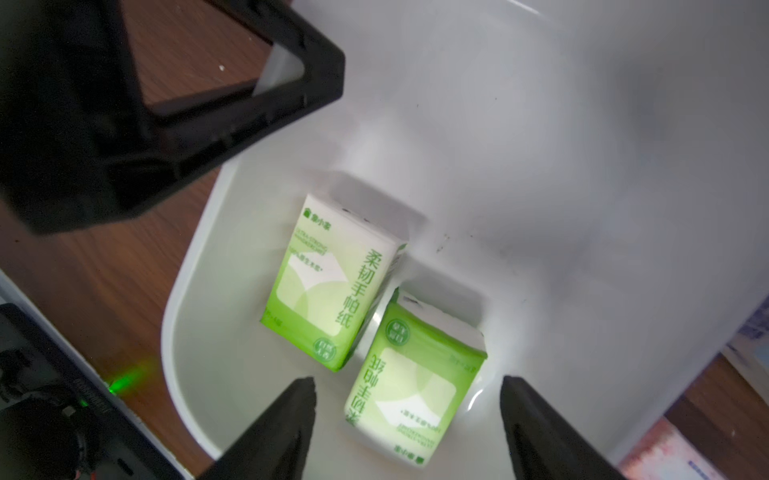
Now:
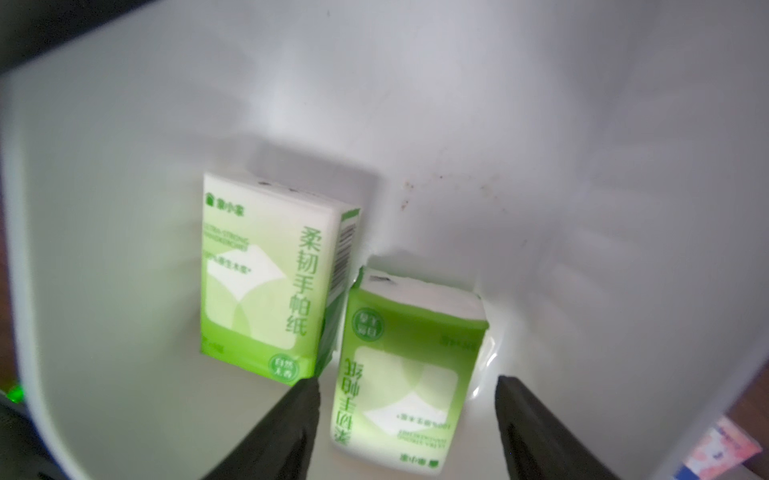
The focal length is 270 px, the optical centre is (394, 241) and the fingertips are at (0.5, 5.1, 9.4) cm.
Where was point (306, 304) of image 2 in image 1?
[356, 305]
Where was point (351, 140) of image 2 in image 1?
[412, 193]
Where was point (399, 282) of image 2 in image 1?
[424, 306]
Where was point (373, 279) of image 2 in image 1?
[406, 299]
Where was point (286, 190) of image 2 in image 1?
[362, 219]
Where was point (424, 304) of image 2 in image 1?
[442, 327]
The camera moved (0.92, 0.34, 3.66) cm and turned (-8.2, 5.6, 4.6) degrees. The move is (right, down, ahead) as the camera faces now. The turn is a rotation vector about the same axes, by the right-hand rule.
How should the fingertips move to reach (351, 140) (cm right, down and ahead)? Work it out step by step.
Match in image 1: (412, 193)
Lens distortion: small, but non-square pixels can throw off triangulation
Depth: about 11.6 cm
Right of the camera: about -1.8 cm
Down from the camera: about -4.0 cm
Offset = (right, down, depth) - fingertips = (-1.8, -4.0, 11.6) - (0.5, 5.1, 9.4) = (-2.3, -9.1, 2.2) cm
Between the fingers? no
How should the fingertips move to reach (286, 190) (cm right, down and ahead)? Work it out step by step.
Match in image 1: (362, 219)
Lens distortion: small
Corrected for the turn = (362, 219) rotated by (8.2, -5.6, -4.6) degrees = (330, 183)
Disparity in x = 330 - 286 = 44 px
Pixels from centre = 330 - 394 = -64 px
Depth = (focal length * move right - pixels from centre * move ahead) / disparity = (270 * 0.92 - (-64) * 3.66) / 44 = (248.4 - (-234.24)) / 44 = 482.64 / 44 = 11.0 cm
Right of the camera: about -4.4 cm
Down from the camera: about -1.9 cm
Offset = (right, down, depth) - fingertips = (-4.4, -1.9, 11.0) - (0.5, 5.1, 9.4) = (-4.9, -7.0, 1.6) cm
Between the fingers? no
